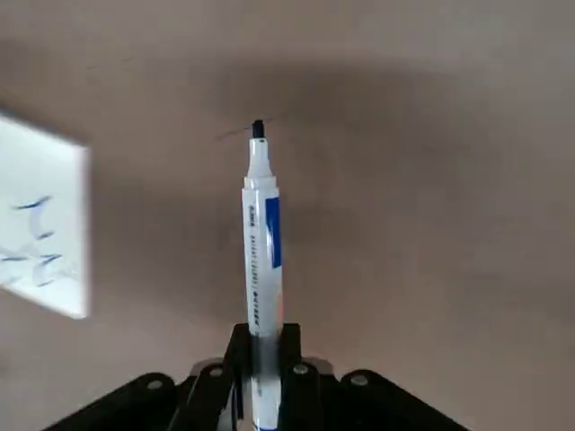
Question: How far off is the surface at <80, 115> from whoever took this picture?
Answer: 29.3 centimeters

Question: Depth reading at the surface at <320, 322>?
Answer: 29.7 centimeters

Question: Could you estimate how far the surface at <142, 151> is from the camera?
Answer: 28.7 centimeters

Question: What's the camera's distance to the surface at <277, 370>?
Answer: 13.5 centimeters

Question: Does the gap between the lens and the surface at <299, 347> exceed 20 centimeters? True or false?
Answer: False

